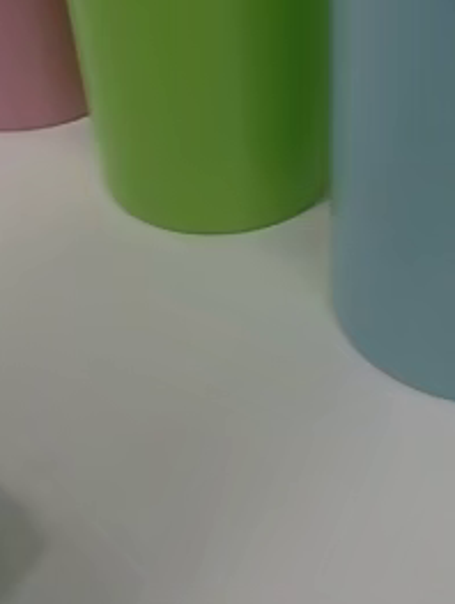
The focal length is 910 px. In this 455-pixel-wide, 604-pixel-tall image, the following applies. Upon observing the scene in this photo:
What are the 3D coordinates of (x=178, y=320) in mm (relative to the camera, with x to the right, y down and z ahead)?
(-26, 10, 480)

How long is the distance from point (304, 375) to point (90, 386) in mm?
105

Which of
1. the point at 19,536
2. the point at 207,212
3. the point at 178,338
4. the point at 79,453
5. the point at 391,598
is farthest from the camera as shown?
the point at 207,212

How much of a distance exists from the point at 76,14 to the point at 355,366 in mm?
235

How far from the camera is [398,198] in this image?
367 millimetres

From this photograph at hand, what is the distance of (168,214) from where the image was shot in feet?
1.731

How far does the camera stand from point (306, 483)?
15.70 inches

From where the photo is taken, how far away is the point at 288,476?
15.85 inches

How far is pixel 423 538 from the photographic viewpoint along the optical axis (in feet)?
1.229

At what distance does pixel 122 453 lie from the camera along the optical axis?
0.417m

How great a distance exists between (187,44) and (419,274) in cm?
16.5

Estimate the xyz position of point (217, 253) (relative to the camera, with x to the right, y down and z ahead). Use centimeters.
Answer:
(-0.6, -2.8, 51.7)

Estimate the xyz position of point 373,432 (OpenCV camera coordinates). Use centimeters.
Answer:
(6.7, 6.0, 41.7)

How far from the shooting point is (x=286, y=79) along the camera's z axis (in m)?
0.473

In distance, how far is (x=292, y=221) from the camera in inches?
21.05

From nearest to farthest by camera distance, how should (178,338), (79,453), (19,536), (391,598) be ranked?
(391,598) < (19,536) < (79,453) < (178,338)

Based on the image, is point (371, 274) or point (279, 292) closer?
point (371, 274)

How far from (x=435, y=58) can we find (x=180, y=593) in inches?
8.97

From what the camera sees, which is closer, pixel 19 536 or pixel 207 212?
pixel 19 536

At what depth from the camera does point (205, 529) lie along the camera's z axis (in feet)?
1.264

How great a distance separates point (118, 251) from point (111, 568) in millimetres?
204

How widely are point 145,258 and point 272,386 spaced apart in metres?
0.122

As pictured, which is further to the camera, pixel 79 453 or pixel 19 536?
pixel 79 453
